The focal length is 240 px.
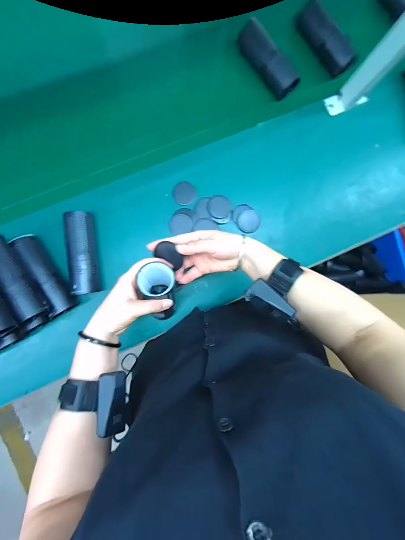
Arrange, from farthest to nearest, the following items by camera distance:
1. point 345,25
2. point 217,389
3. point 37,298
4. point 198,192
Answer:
point 345,25 > point 198,192 > point 37,298 > point 217,389

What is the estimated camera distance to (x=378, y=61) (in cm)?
47.2

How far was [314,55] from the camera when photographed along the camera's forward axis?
0.591 m

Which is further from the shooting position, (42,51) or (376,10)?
(42,51)

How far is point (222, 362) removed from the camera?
0.836 ft

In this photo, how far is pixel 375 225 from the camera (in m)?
0.581

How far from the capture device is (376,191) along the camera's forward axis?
0.563 m

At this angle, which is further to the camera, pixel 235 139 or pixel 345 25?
pixel 345 25

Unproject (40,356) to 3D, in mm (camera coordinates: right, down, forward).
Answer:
(-332, 177, 501)

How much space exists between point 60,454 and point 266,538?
10.52 inches

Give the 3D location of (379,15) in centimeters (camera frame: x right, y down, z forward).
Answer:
(48.6, -69.9, 67.4)

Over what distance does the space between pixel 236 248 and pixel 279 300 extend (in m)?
0.098

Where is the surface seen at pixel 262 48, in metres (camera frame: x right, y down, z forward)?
(0.133, -0.490, 0.542)

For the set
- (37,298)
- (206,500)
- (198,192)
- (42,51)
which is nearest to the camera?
(206,500)

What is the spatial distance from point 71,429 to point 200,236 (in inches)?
12.00

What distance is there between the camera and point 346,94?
1.813 feet

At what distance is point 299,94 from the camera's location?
1.903 feet

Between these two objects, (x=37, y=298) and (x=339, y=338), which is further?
(x=37, y=298)

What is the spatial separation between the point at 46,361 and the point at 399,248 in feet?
4.064

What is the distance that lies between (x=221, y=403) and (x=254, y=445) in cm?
3.9

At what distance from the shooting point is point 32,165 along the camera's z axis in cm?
108.3

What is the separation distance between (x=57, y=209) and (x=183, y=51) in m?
0.498

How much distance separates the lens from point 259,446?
0.506ft
